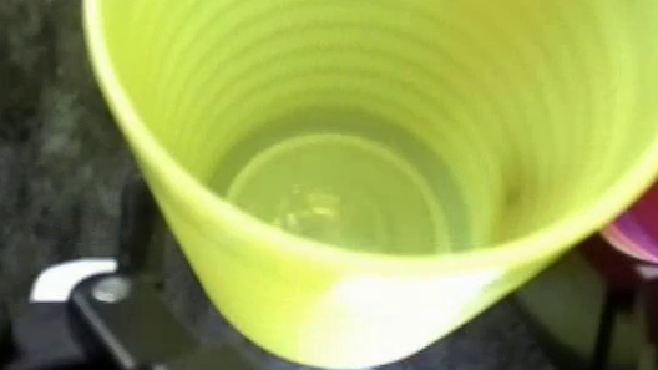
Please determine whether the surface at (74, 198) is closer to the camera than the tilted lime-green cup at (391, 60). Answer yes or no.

No

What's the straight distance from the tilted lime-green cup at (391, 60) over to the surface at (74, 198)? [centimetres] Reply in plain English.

Taking depth into account, the tilted lime-green cup at (391, 60) and the surface at (74, 198) are 8.5 centimetres apart.

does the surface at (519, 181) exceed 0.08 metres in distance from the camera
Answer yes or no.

Yes

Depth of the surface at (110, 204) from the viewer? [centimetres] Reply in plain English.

The surface at (110, 204) has a depth from the camera of 21.6 centimetres.

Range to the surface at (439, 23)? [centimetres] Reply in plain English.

Seen from the camera, the surface at (439, 23) lies at a depth of 16.3 centimetres.

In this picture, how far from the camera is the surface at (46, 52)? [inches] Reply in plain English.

From where the picture was taken, the surface at (46, 52) is about 7.9 inches away.

